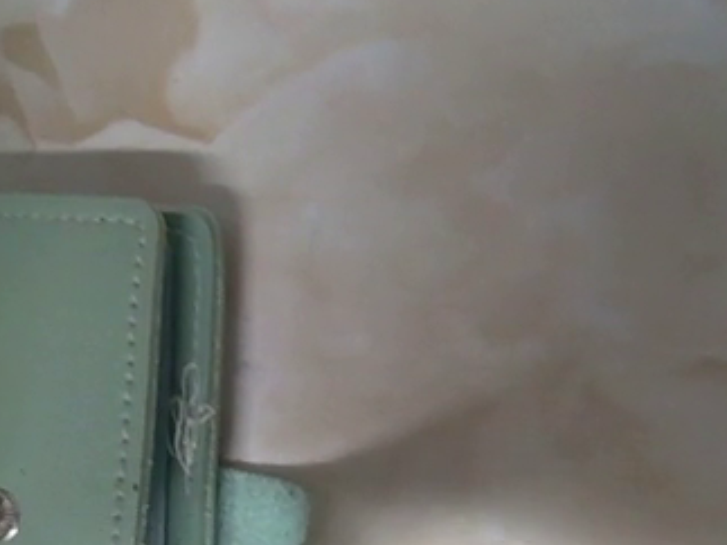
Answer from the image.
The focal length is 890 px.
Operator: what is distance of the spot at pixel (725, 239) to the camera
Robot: 11.8 centimetres
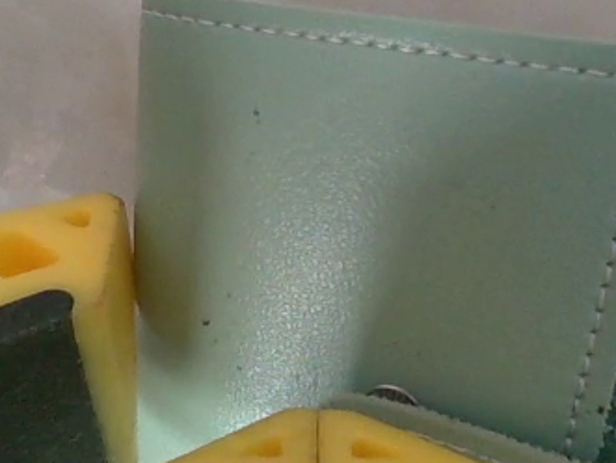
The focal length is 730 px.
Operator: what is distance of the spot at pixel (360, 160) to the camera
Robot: 9.4 centimetres
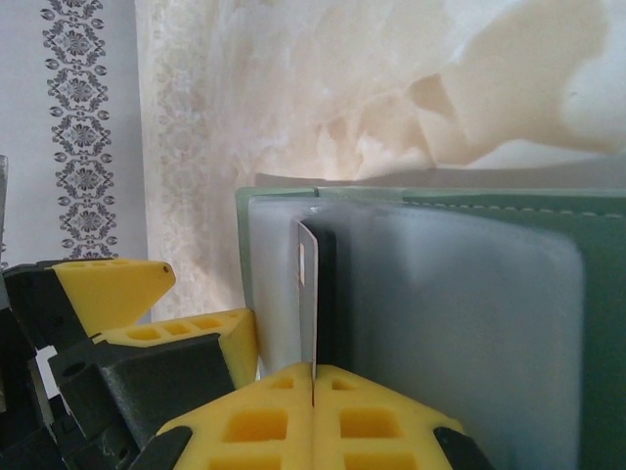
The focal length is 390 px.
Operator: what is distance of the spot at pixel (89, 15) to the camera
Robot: 51.2 centimetres
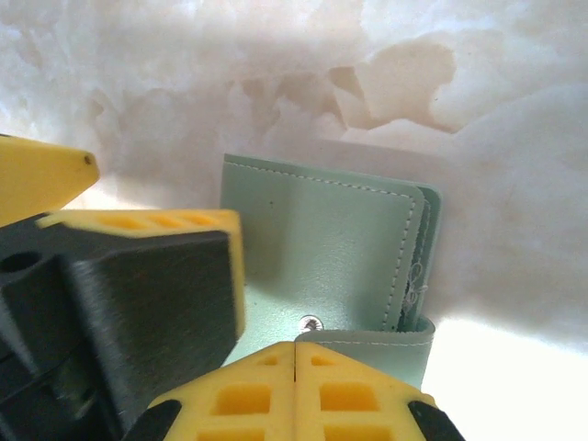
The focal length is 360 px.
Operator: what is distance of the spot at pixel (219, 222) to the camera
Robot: 10.2 centimetres
